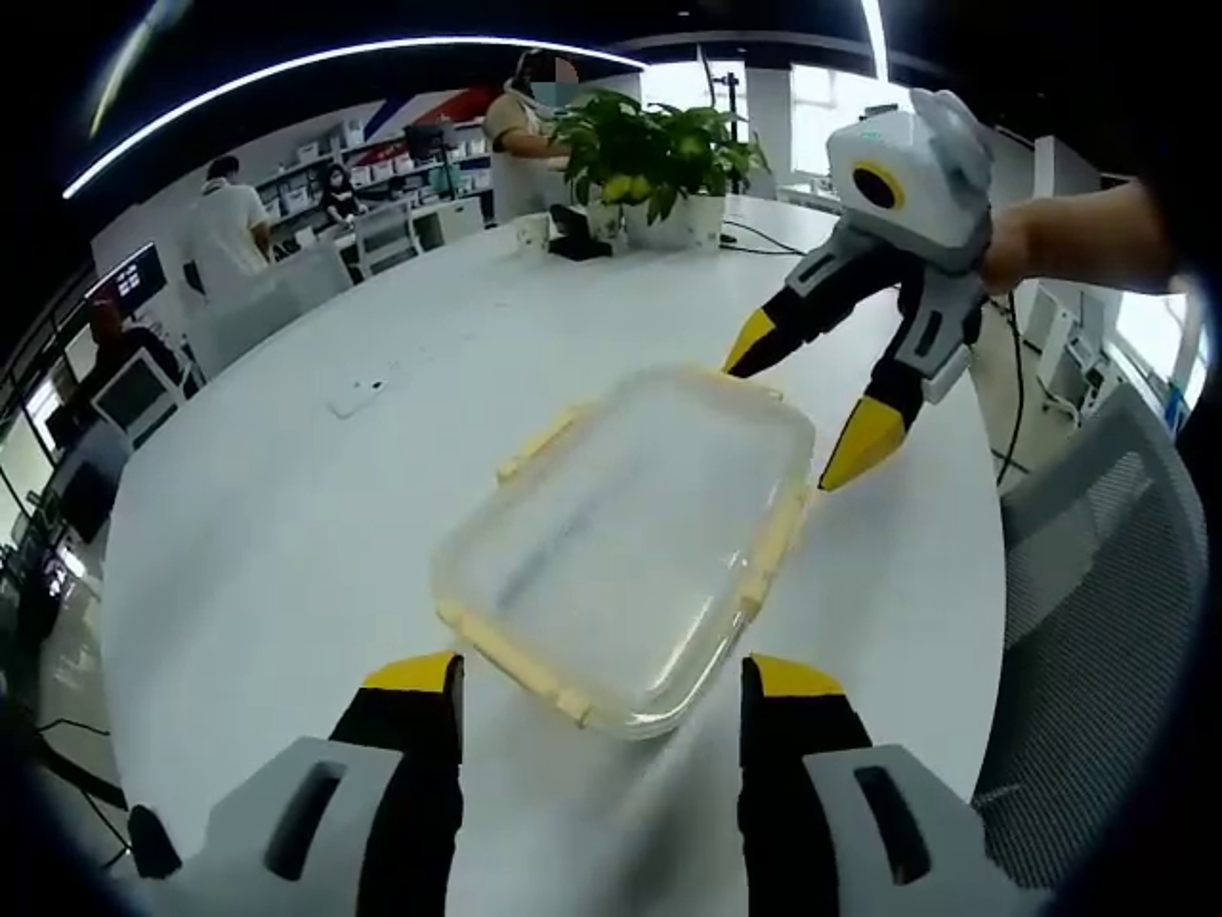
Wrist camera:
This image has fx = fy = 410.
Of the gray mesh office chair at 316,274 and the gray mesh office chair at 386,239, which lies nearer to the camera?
The gray mesh office chair at 316,274.
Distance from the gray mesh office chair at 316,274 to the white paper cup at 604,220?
71.6 cm.
